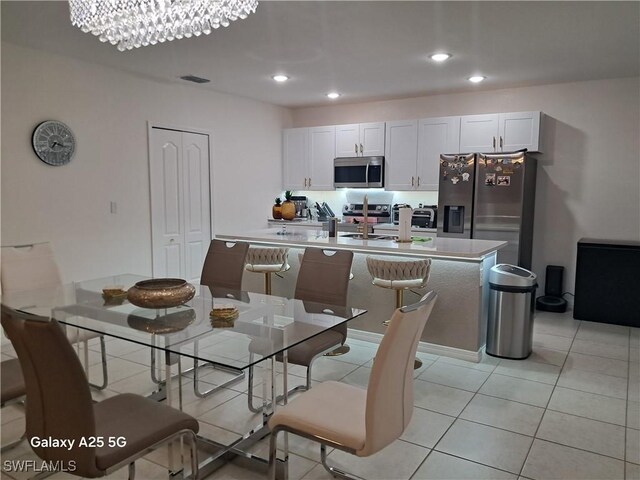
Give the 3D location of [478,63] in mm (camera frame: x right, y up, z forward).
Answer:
(1558, 1734, 4574)

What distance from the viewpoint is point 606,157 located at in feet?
17.2

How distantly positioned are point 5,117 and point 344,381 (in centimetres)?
359

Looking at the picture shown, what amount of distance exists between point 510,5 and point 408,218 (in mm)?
1744

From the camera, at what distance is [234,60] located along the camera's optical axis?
4488 millimetres

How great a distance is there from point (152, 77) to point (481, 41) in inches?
135

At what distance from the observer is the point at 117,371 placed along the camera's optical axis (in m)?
3.52

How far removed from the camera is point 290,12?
10.8 ft

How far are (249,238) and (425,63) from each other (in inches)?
96.3

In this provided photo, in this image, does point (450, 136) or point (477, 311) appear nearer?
point (477, 311)

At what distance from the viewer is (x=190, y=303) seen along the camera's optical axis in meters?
2.70

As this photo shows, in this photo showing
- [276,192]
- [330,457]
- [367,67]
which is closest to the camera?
[330,457]

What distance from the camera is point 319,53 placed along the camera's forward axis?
4262 millimetres

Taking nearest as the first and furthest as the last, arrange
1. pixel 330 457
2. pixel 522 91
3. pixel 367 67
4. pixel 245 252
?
pixel 330 457
pixel 245 252
pixel 367 67
pixel 522 91

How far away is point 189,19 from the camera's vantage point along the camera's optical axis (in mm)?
2543

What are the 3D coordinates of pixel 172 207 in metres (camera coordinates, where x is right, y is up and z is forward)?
(-1.76, 0.39, 5.55)

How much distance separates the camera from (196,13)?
2.55 metres

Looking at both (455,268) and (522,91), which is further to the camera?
(522,91)

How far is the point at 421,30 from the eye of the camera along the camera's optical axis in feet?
12.0

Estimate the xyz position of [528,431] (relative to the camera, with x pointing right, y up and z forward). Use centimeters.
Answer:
(120, -110, 268)

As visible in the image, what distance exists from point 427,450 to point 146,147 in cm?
428

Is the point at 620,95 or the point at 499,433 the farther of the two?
the point at 620,95

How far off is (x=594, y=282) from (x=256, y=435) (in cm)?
407
